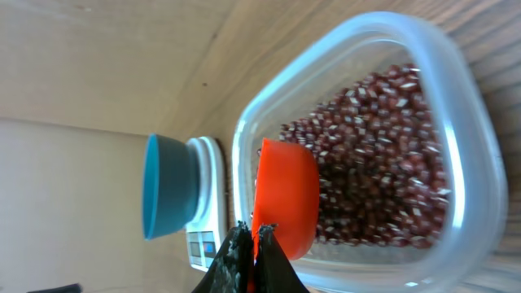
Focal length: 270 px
- Identify whether the white scale near (207, 225) is left or right of the gripper in the image.
- Left, as far as I can tell.
- What's the distance from my viewpoint to the white scale near (207, 225)? No need to be exact.
- Approximately 402 mm.
